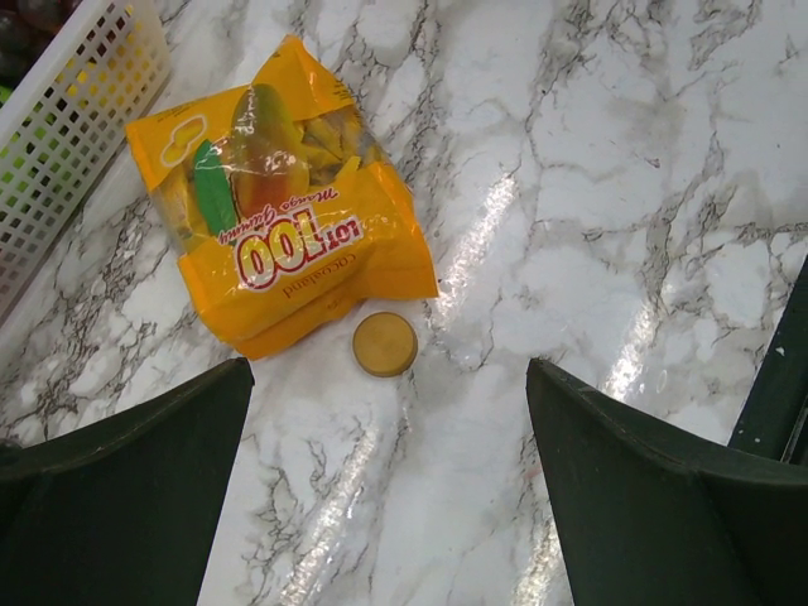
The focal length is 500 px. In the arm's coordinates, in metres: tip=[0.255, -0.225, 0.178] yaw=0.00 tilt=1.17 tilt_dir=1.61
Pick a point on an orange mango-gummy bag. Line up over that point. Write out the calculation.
Orange mango-gummy bag: pixel (282, 201)
Spot straight below the gripper: (421, 415)
Offset right in the picture: about -0.069 m
Offset up in the picture: about 0.107 m
Picture right, in the arm's axes = (cos(yaw), sin(yaw)) = (cos(0.00), sin(0.00)) = (1.000, 0.000)
Picture up, in the arm's axes = (-sin(yaw), cos(yaw)) = (0.000, 1.000)
Move = offset right * picture right + offset up * picture up = -0.069 * (1.000, 0.000) + 0.107 * (0.000, 1.000) = (-0.069, 0.107) m
Goal = tip + move = (0.255, -0.225) + (-0.069, 0.107) = (0.186, -0.118) m
Distance to move = sqrt((-0.069)^2 + 0.107^2) = 0.127 m
Lined up before the move (within 0.02 m)? 0.127 >= 0.02, so no
